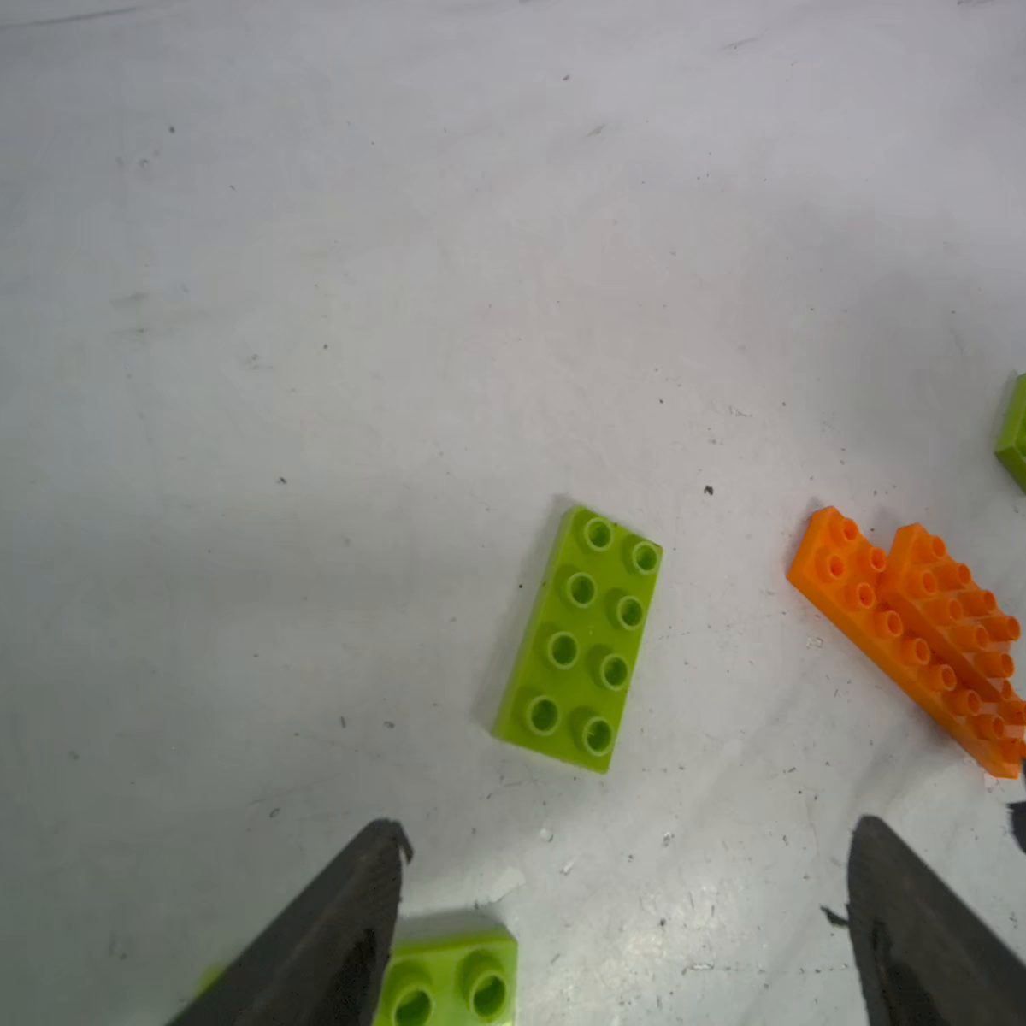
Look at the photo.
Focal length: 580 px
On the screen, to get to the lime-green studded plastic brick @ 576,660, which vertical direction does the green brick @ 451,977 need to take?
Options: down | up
up
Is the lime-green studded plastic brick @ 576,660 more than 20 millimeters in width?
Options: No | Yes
Yes
